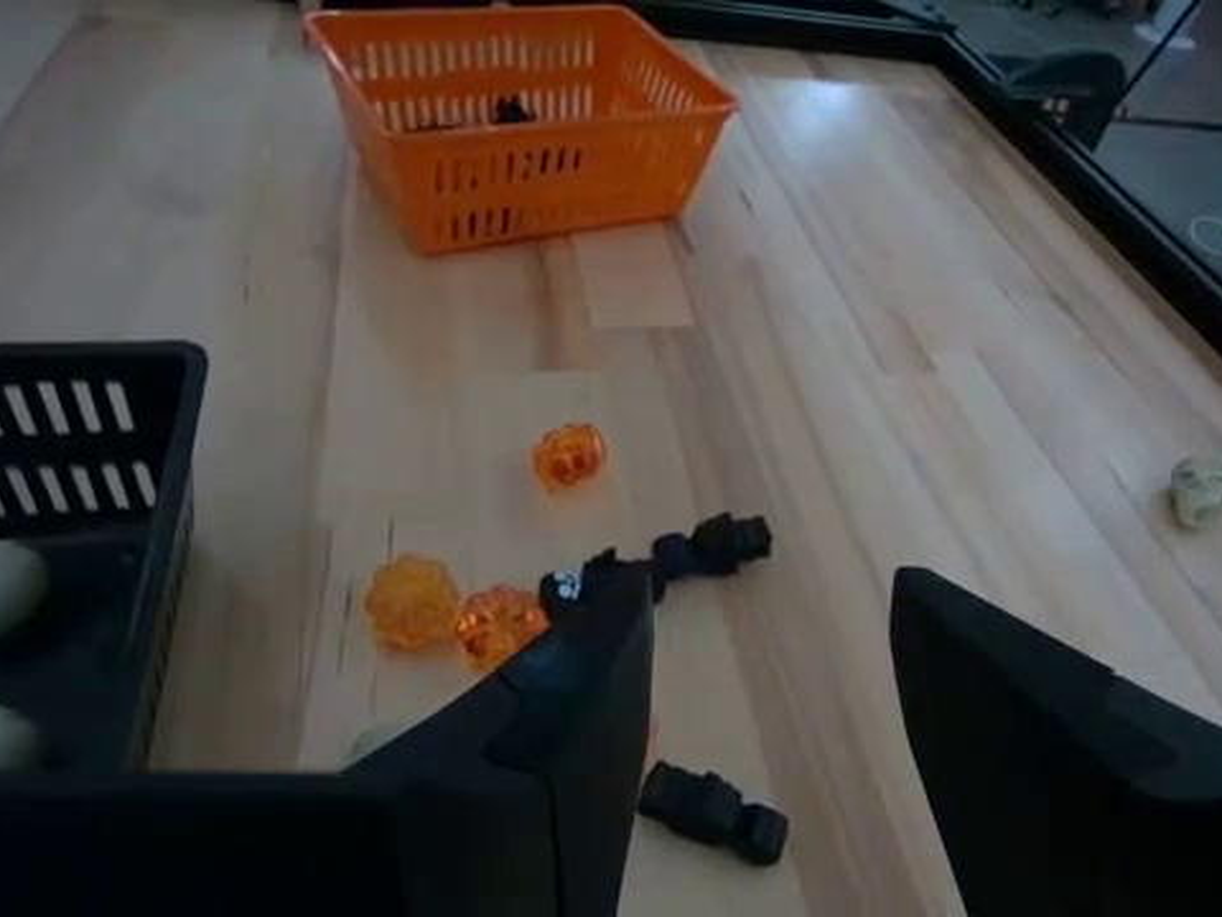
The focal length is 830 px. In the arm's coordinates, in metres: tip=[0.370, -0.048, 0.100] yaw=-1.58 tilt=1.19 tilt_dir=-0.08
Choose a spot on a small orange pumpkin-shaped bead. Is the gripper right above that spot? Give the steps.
Small orange pumpkin-shaped bead: at (571, 449)
Going straight down, the gripper lands at: (651, 901)
Offset right in the image ≈ -0.032 m
Offset up in the image ≈ 0.124 m
Image right, in the arm's axes = (cos(yaw), sin(yaw)) = (cos(-1.58), sin(-1.58)) = (-0.009, -1.000)
Image up, in the arm's axes = (-sin(yaw), cos(yaw)) = (1.000, -0.009)
Move = offset right × image right + offset up × image up = -0.032 × (-0.009, -1.000) + 0.124 × (1.000, -0.009) = (0.124, 0.031) m
New position = tip + move = (0.370, -0.048) + (0.124, 0.031) = (0.494, -0.017) m
Length of the move = √(0.124² + 0.031²) = 0.128 m
Lined up (within 0.02 m)? 0.128 ≥ 0.02, so no
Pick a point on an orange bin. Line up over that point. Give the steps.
Orange bin: at (441, 72)
Going straight down, the gripper lands at: (651, 901)
Offset right in the image ≈ -0.116 m
Offset up in the image ≈ 0.328 m
Image right, in the arm's axes = (cos(yaw), sin(yaw)) = (cos(-1.58), sin(-1.58)) = (-0.009, -1.000)
Image up, in the arm's axes = (-sin(yaw), cos(yaw)) = (1.000, -0.009)
Move = offset right × image right + offset up × image up = -0.116 × (-0.009, -1.000) + 0.328 × (1.000, -0.009) = (0.329, 0.113) m
New position = tip + move = (0.370, -0.048) + (0.329, 0.113) = (0.699, 0.065) m
Length of the move = √(0.329² + 0.113²) = 0.348 m
Lined up before the move (within 0.02 m)? 0.348 ≥ 0.02, so no
